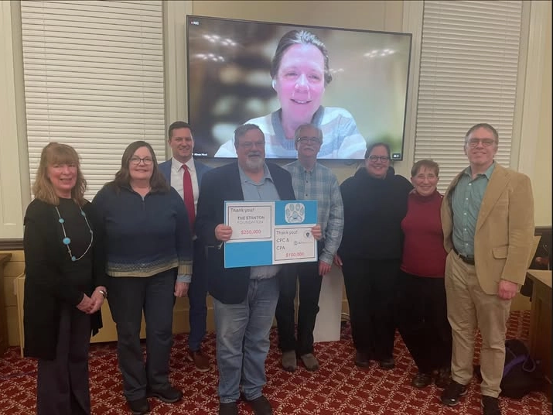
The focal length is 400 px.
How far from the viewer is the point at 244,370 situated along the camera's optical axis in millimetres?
2400

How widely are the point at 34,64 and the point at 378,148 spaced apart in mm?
2684

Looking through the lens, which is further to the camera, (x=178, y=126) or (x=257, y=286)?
(x=178, y=126)

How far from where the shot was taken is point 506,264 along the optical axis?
2.19 meters

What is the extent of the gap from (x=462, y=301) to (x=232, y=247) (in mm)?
1448

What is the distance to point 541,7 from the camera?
395 centimetres

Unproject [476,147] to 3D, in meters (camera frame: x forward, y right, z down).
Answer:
(2.30, 1.15, -0.34)

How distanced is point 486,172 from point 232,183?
1.45 meters

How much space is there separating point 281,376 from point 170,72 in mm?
2542

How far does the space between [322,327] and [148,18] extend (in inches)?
115

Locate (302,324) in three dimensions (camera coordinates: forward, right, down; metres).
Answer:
(2.96, 0.19, 0.86)

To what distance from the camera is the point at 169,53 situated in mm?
3310

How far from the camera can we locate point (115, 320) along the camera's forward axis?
225 cm

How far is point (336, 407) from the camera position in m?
2.47

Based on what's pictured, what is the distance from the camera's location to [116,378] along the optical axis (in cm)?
275

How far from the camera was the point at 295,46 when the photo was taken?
3479 millimetres

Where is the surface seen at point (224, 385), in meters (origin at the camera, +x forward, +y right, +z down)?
(2.29, -0.30, 1.02)

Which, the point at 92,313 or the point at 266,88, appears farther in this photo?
the point at 266,88

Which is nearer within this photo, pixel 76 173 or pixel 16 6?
pixel 76 173

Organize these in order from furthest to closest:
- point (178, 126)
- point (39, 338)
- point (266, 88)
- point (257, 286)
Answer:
1. point (266, 88)
2. point (178, 126)
3. point (257, 286)
4. point (39, 338)

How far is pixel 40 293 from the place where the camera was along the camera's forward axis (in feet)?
6.14

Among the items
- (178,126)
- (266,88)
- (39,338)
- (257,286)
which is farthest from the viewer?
(266,88)

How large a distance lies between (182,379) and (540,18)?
4621mm
